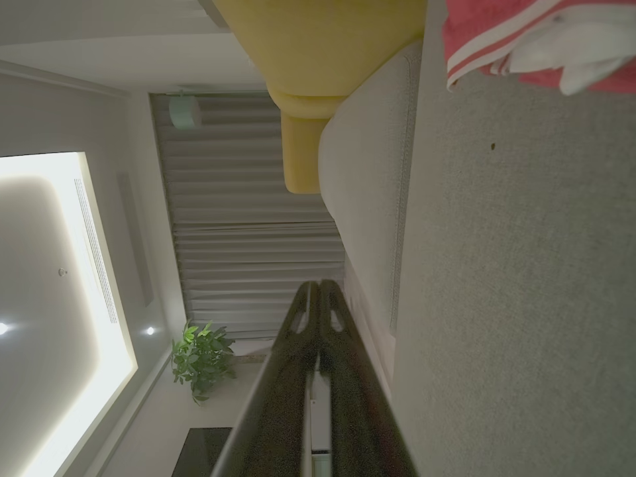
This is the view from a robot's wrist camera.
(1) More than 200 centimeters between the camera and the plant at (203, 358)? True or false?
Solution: True.
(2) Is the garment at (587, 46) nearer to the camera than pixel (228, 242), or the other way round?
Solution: The garment at (587, 46).
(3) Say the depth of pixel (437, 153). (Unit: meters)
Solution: ~0.296 meters.
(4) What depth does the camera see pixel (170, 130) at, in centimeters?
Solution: ~353.1 centimeters.
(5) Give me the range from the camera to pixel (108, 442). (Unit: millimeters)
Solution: ~2711 millimeters.
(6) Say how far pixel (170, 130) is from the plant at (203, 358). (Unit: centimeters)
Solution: ~242.2 centimeters.
